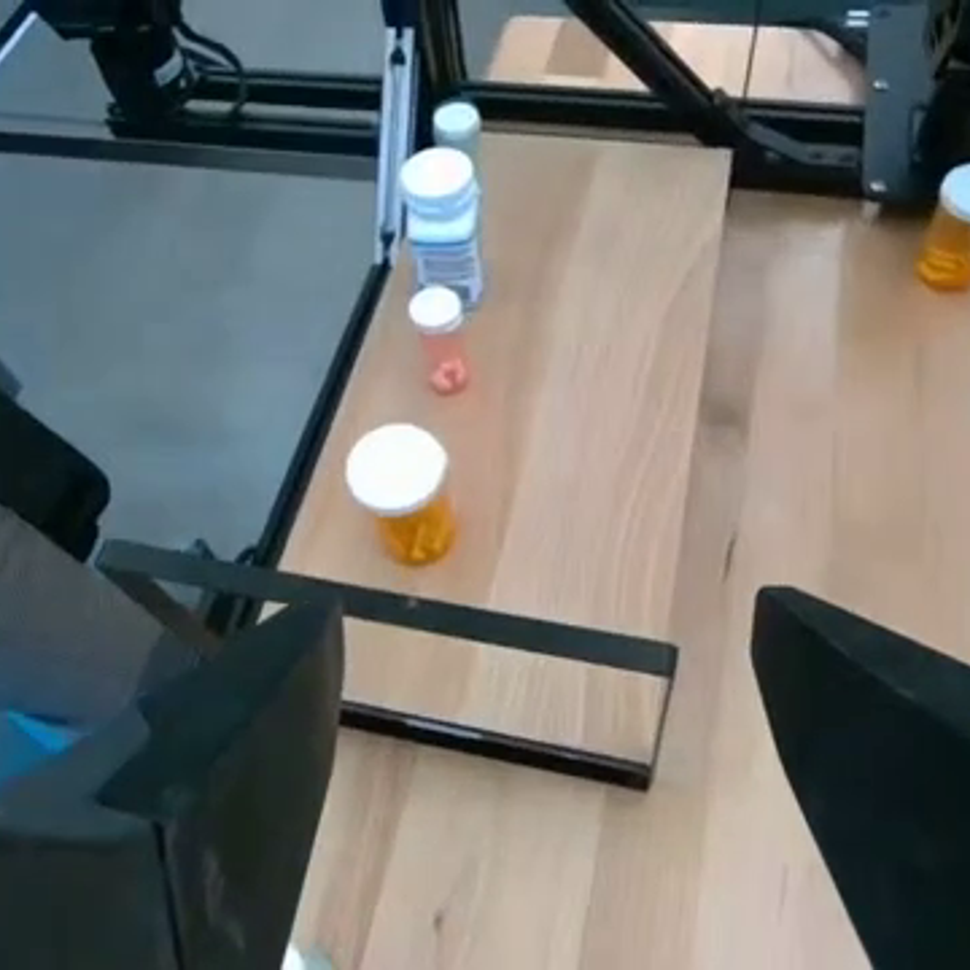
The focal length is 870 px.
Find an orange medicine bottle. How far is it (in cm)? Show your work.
Position in the image: (394, 467)
Edges: (376, 513), (449, 467)
Apparent span = √((449 − 376)² + (513 − 467)²) = 86 px
Actual span ≈ 3.8 cm
Distance = focal length × actual span ÷ apparent span = 870 × 3.8 ÷ 86 = 38.4 cm
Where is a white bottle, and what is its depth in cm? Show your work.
Position in the image: (437, 176)
Edges: (407, 233), (476, 224)
Apparent span = √((476 − 407)² + (233 − 224)²) = 70 px
Actual span ≈ 3.8 cm
Distance = focal length × actual span ÷ apparent span = 870 × 3.8 ÷ 70 = 47.2 cm
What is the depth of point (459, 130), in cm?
51.6
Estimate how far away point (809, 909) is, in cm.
38.0
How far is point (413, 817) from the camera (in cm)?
41.8
